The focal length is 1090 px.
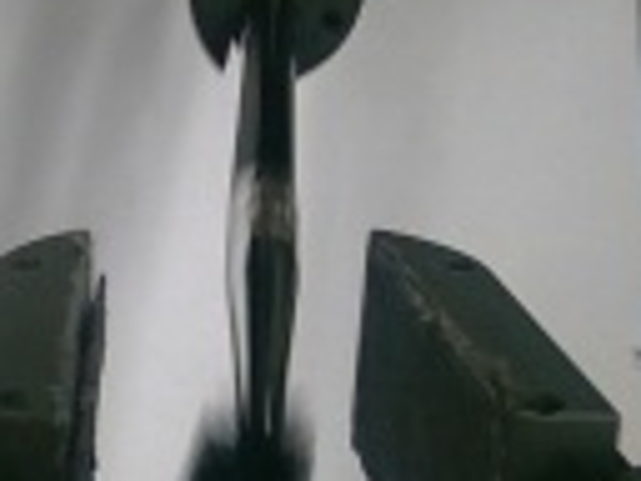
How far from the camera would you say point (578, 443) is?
7.9 cm

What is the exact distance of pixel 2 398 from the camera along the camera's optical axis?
0.074 m

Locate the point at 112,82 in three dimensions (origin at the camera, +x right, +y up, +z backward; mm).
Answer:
(-42, 32, -218)

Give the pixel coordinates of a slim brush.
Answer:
(267, 258)

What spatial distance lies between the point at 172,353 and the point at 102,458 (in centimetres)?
2.4

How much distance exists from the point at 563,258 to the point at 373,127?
0.045 metres

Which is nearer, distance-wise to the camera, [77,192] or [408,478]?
[408,478]

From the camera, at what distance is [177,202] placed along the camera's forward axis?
0.211 m

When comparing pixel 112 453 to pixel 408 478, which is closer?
pixel 408 478

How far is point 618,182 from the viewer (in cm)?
23.5

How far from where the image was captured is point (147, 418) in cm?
19.3

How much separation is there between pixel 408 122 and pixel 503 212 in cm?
2.6

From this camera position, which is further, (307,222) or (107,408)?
(307,222)

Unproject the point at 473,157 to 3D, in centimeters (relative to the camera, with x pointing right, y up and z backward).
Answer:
(3.0, 1.7, -23.0)

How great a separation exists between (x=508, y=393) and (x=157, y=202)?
138 mm

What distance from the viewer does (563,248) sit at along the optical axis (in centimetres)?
22.7

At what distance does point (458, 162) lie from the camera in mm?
229

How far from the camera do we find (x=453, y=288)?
0.098 m
